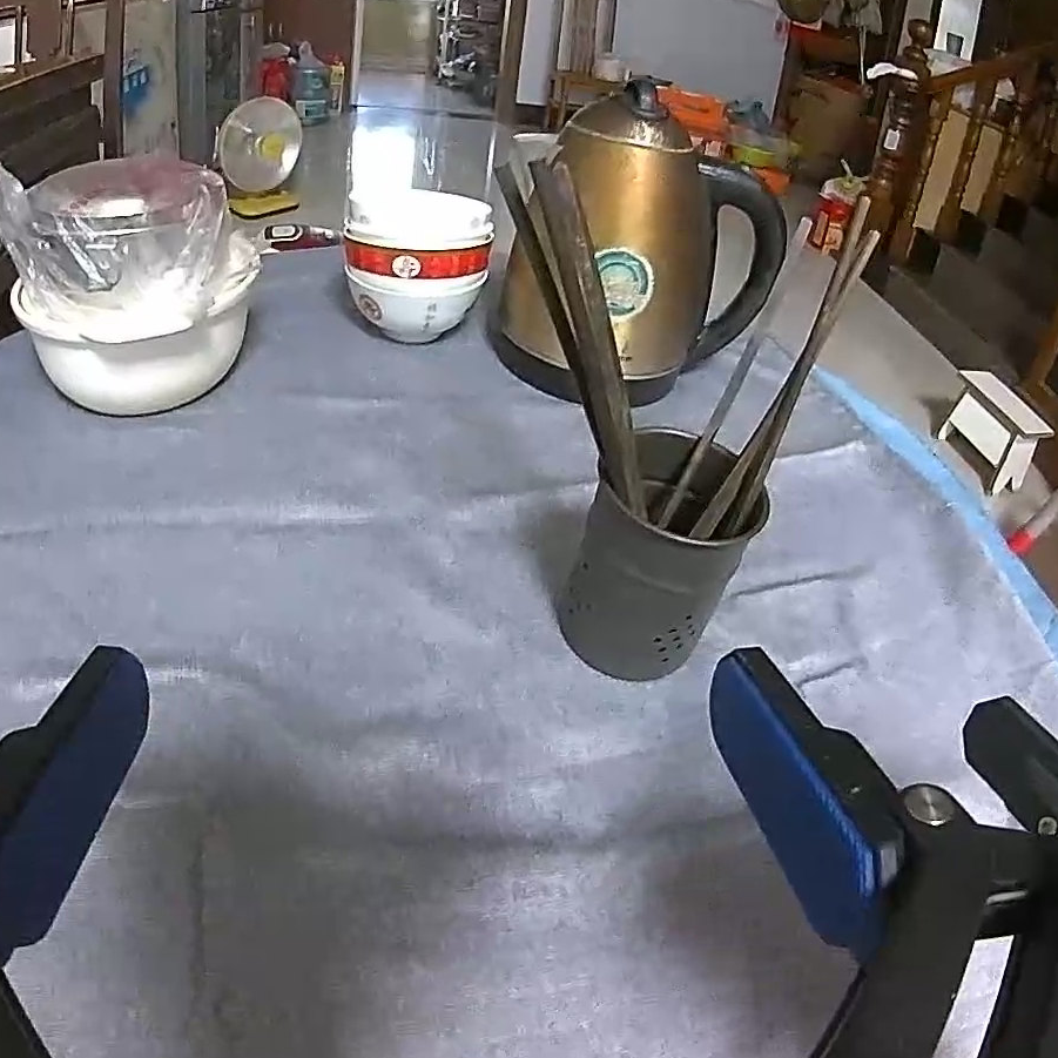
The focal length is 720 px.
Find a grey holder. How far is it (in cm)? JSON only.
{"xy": [637, 599], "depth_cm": 30.2}
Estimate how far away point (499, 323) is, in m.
0.56
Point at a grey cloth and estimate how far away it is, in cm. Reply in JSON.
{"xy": [422, 874], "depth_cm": 25.1}
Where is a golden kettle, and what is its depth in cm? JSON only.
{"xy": [649, 196], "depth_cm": 45.2}
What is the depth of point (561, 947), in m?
0.23
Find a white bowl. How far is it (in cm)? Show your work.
Pixel: (409, 307)
Opposite edges: (355, 305), (472, 307)
Apparent size = √((472 - 355)² + (307 - 305)²) = 117 px
Actual size ≈ 9.1 cm
Depth = focal length · actual size / apparent size = 720 · 9.1 / 117 = 56.0 cm
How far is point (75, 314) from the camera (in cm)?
40.8
